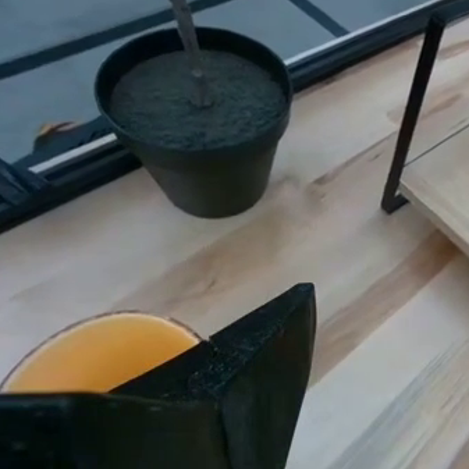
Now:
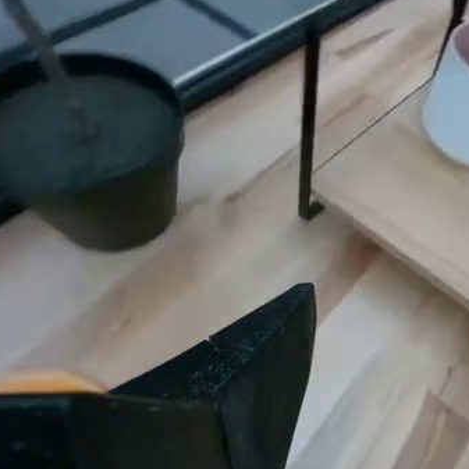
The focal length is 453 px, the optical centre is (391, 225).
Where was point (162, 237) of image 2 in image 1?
[251, 210]
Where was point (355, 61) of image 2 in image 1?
[452, 61]
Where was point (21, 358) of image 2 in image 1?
[119, 301]
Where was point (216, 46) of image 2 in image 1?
[312, 37]
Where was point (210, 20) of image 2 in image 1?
[304, 12]
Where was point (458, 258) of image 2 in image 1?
out of view
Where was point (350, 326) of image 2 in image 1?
[418, 322]
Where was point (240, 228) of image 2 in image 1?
[323, 212]
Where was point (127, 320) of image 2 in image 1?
[212, 283]
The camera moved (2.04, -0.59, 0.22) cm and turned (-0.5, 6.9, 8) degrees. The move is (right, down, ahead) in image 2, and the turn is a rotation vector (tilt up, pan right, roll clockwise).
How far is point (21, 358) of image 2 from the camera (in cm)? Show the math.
Same point in image 1: (119, 301)
Lens distortion: too large to triangulate
Depth by eye ≈ 28.5 cm
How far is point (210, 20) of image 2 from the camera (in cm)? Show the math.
Same point in image 1: (304, 12)
Lens distortion: small
With the camera's turn undone = (304, 12) rotated by (0.5, -6.9, -8) degrees = (215, 18)
Disparity in x = 215 - 210 = 5 px, too small to triangulate
Depth by eye ≈ 187.6 cm
